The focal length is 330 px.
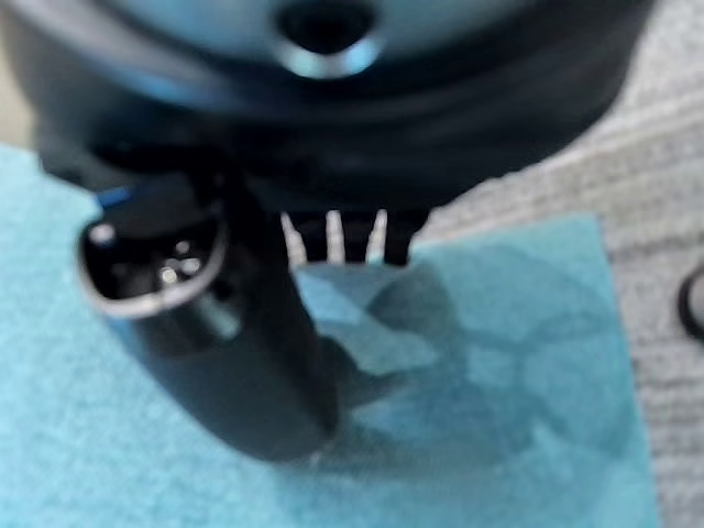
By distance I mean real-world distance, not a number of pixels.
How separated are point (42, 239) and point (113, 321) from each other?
0.143 m

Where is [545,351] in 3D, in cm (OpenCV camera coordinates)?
(9.7, 3.8, 16.6)

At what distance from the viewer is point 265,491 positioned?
0.424ft

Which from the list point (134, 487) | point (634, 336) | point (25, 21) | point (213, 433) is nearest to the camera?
point (25, 21)

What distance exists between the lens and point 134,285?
0.061m

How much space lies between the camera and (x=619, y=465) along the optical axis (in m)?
0.144

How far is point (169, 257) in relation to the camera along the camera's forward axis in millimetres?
61

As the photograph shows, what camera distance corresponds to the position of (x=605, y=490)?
13.9 cm

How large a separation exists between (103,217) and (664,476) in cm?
32.3

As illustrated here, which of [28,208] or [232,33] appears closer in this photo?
[232,33]

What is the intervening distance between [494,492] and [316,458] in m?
0.073

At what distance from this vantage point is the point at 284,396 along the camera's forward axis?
0.272 ft

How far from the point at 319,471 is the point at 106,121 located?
136mm

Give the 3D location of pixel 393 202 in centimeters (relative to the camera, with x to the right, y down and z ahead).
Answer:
(0.8, -1.4, 6.6)

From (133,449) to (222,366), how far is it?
97 millimetres

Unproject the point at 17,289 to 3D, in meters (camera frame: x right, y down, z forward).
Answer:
(-0.147, 0.006, 0.145)

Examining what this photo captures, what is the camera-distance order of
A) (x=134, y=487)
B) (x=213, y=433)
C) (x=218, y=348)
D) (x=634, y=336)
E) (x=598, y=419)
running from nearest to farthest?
(x=218, y=348) → (x=213, y=433) → (x=134, y=487) → (x=598, y=419) → (x=634, y=336)

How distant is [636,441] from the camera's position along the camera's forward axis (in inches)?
5.93

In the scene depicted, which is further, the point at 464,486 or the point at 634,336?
the point at 634,336

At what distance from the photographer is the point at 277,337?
74mm

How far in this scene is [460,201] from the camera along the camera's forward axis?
0.302 metres

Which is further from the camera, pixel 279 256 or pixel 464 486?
pixel 464 486
